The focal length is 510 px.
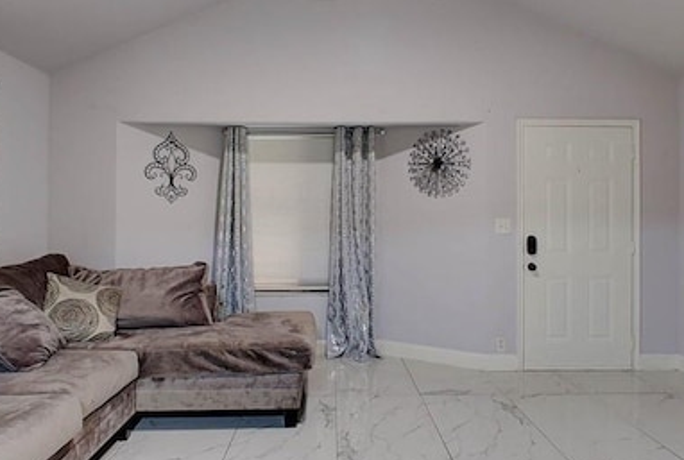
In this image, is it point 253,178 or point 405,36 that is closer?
point 405,36

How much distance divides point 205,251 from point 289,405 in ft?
6.35

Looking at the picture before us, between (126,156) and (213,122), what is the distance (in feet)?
2.51

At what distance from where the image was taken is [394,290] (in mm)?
4456

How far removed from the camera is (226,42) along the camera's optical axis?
3.90 m

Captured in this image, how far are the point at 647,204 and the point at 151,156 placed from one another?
397 centimetres

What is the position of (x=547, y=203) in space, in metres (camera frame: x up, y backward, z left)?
(0.21, -4.05, -1.60)

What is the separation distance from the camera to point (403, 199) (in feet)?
14.4

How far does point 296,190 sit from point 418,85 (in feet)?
4.88

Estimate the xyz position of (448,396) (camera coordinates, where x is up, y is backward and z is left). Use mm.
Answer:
(-1108, -3451, -706)

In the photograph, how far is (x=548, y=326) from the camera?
407 centimetres

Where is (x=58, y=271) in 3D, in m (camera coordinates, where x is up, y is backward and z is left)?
(-0.28, -3.43, 1.92)

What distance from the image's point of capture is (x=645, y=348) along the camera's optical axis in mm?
4100

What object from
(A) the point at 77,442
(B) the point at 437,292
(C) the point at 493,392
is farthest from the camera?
(B) the point at 437,292

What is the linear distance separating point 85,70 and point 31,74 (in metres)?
0.37

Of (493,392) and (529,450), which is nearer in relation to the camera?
(529,450)

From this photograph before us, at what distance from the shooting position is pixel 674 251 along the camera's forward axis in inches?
161

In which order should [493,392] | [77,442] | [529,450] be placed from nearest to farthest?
[77,442]
[529,450]
[493,392]

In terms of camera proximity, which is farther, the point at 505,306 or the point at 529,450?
the point at 505,306

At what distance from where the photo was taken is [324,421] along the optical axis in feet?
9.85

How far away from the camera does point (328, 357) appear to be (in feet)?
14.5

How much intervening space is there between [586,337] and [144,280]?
3.35m

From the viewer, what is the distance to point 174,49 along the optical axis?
12.8 feet
